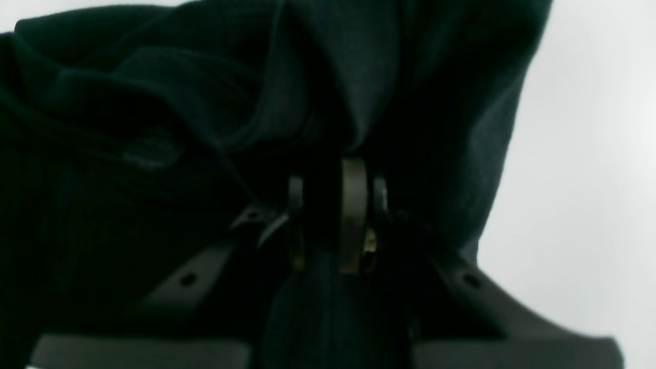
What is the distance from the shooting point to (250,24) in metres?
0.11

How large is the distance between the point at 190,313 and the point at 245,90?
0.290 feet

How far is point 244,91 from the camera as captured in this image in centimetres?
11.3

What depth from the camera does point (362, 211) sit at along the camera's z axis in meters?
0.09

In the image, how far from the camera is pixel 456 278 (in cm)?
6.2

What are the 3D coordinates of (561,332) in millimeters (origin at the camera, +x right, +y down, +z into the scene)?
(41, 26, 50)

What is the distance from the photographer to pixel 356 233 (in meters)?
0.09

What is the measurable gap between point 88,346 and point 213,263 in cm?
2.7

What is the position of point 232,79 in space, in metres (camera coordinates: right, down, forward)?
(-0.041, -0.044, 0.113)

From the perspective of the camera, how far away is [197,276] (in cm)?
6.1

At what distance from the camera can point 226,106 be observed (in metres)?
0.11

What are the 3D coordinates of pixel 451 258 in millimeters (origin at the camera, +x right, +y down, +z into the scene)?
(29, 18, 69)

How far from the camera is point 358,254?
96mm

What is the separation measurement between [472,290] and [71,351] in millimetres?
70

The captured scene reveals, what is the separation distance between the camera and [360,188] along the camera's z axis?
0.09 metres
